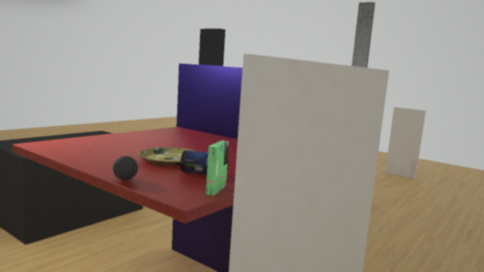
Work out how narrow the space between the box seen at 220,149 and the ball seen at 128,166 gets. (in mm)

209 mm.

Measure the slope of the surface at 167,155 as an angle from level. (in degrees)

2°.

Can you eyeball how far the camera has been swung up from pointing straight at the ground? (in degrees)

80°.

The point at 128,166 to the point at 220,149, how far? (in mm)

253 mm.

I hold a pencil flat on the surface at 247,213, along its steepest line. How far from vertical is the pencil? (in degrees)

0°.

